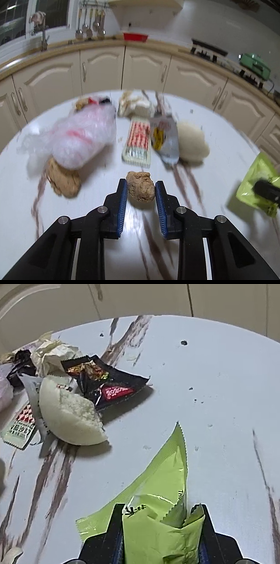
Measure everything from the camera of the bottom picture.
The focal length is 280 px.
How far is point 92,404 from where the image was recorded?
21.3cm

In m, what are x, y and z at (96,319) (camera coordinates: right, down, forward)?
(-0.165, -0.389, 0.994)

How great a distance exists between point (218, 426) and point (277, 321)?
0.881 m

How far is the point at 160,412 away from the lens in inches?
8.81

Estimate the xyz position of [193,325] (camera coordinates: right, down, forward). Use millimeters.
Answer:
(59, -113, 305)

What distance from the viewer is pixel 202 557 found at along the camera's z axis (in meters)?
0.088

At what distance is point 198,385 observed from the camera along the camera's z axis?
234 mm

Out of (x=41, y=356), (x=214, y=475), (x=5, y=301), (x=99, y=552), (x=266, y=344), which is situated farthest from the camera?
(x=5, y=301)

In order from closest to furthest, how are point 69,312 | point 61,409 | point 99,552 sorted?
1. point 99,552
2. point 61,409
3. point 69,312

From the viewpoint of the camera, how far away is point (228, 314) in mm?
1063

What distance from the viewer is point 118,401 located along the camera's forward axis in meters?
0.232

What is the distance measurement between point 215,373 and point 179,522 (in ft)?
0.538

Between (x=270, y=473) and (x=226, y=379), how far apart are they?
0.321 ft

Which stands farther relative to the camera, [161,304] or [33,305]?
[161,304]

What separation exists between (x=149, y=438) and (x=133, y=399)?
0.160 feet

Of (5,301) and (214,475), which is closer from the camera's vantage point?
(214,475)

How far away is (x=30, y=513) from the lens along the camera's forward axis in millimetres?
189

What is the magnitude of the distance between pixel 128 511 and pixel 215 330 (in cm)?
24.0

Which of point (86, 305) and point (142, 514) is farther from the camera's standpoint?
point (86, 305)

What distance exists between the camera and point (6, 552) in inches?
6.70

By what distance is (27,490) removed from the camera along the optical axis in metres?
0.204

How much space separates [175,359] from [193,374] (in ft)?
0.106

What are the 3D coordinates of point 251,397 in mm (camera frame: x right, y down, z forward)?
(88, -21, 210)
